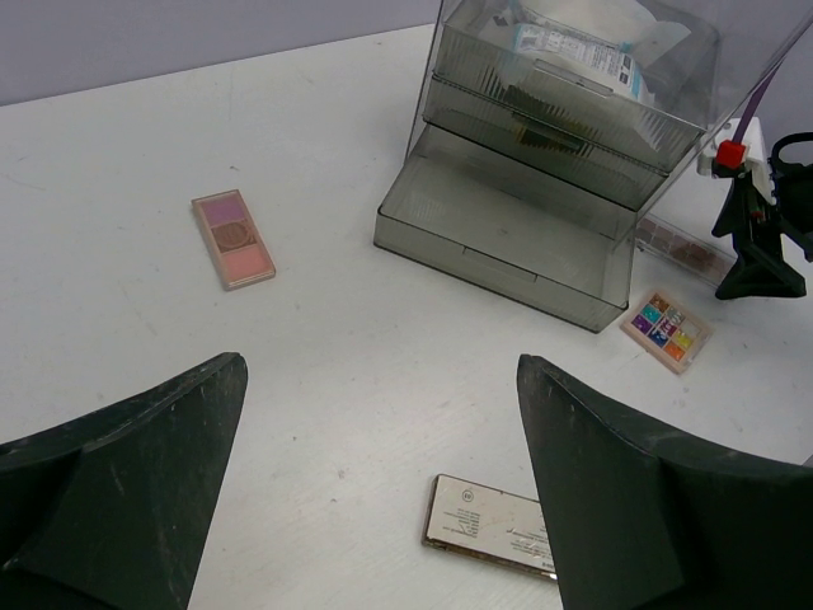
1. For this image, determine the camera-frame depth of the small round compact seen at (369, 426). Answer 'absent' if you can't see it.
absent
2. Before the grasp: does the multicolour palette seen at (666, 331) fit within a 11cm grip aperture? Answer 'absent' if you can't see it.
Yes.
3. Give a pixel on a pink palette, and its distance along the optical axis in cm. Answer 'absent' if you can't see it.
(233, 238), 46.2cm
